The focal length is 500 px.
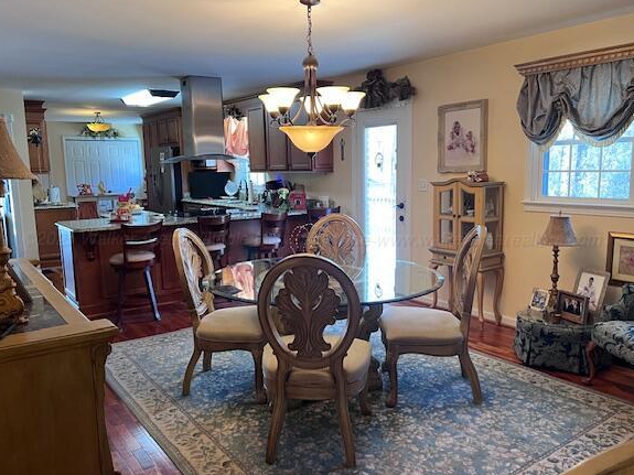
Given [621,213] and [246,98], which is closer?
[621,213]

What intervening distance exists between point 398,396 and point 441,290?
6.69ft

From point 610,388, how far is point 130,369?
10.2 feet

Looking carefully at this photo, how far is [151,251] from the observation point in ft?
15.3

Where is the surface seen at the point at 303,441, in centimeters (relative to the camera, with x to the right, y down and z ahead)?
(-7, 104, 256)

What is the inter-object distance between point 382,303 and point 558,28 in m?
2.56

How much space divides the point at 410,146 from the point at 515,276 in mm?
1605

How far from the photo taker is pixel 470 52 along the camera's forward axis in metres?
4.34

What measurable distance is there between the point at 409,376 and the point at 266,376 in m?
1.23

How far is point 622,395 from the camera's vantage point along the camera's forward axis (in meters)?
3.02

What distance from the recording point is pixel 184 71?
198 inches

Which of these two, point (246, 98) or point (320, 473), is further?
point (246, 98)

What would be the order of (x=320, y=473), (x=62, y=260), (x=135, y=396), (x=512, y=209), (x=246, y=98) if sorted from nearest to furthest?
1. (x=320, y=473)
2. (x=135, y=396)
3. (x=512, y=209)
4. (x=62, y=260)
5. (x=246, y=98)

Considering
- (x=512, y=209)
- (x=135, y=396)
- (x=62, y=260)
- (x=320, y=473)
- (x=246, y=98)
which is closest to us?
(x=320, y=473)

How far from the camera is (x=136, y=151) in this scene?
37.6 feet

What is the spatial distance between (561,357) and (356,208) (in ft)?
9.29

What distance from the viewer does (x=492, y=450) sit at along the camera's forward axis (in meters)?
2.46

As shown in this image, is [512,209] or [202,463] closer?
[202,463]

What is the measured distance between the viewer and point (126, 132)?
1131 cm

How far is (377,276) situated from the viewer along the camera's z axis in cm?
318

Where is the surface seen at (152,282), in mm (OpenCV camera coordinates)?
(-1642, 452, 5029)

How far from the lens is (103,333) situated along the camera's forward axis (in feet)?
5.57

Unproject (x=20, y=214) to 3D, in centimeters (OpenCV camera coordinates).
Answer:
(-367, -29, 622)
